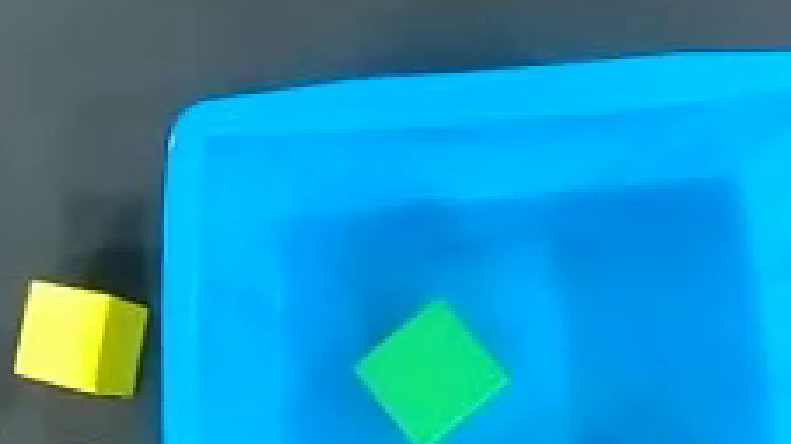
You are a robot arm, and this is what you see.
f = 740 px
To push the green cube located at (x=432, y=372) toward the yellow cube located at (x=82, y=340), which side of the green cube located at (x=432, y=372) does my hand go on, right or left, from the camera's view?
Right.
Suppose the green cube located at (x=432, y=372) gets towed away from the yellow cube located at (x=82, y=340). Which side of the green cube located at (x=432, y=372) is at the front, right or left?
Right.
